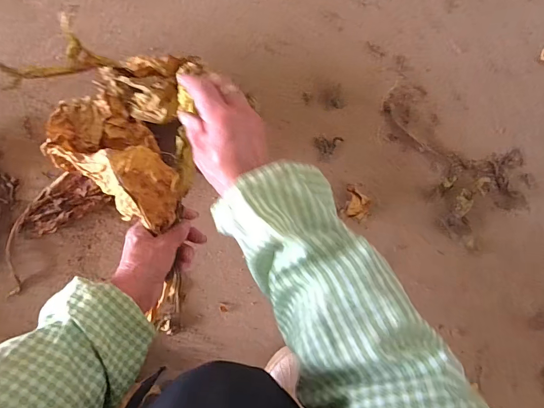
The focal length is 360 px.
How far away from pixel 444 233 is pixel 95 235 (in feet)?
1.644

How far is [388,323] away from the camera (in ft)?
0.839

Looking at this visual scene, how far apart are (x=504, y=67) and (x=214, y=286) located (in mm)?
528

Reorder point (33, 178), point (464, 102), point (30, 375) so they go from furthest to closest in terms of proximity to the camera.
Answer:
point (464, 102)
point (33, 178)
point (30, 375)

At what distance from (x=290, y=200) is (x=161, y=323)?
314 mm

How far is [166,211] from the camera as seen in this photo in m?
0.396

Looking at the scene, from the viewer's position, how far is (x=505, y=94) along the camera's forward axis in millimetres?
537

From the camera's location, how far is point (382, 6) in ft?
1.644

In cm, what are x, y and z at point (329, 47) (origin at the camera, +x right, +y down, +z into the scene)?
(7.8, -21.3, 49.1)

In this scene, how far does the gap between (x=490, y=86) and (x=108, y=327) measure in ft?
1.920

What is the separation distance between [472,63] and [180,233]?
0.473m

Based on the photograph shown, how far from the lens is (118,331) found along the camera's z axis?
1.037 ft

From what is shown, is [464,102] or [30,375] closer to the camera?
[30,375]

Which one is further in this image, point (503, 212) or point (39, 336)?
point (503, 212)

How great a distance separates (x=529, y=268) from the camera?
578 mm

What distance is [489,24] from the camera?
52.4 cm

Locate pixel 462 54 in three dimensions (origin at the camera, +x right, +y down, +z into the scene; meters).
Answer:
(0.271, -0.213, 0.522)

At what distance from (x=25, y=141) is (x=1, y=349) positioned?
29.2 centimetres

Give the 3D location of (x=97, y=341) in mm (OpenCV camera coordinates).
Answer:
(-148, 116, 299)

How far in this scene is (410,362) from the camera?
0.248 meters

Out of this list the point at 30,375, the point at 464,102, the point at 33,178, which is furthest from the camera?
the point at 464,102

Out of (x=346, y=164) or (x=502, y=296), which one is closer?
(x=346, y=164)

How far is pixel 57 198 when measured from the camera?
459mm
